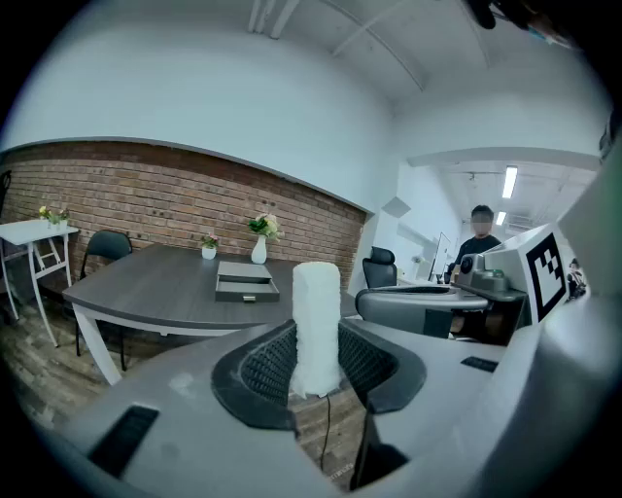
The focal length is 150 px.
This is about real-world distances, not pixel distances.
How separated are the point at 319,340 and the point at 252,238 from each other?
110.6cm

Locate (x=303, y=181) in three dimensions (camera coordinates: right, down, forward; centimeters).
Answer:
(-7.2, -52.0, 107.0)

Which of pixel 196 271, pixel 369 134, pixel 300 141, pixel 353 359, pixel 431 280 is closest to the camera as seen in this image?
pixel 353 359

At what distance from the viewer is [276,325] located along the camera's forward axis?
9.4 centimetres

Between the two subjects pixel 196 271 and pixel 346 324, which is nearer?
pixel 346 324

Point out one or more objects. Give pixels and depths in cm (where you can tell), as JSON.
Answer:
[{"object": "person", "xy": [480, 232]}, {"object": "box", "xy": [246, 280], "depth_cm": 60.9}, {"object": "white fuzzy cylinder", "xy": [317, 327], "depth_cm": 9.4}]

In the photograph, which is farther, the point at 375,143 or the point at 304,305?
the point at 375,143

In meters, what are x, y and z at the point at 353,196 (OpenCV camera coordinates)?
(0.383, -0.494, 1.328)

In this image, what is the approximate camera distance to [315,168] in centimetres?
108.2

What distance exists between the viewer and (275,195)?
110.5 centimetres

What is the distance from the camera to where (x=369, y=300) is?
111 mm

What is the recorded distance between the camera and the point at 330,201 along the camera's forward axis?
137.3cm

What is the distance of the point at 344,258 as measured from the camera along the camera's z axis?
1613mm

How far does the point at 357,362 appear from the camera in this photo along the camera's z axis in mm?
80

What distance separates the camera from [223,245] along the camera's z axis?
0.981 m

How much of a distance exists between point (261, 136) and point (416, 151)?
1579mm

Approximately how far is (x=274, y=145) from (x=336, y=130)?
0.622 m

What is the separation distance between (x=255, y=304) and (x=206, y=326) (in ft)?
0.601
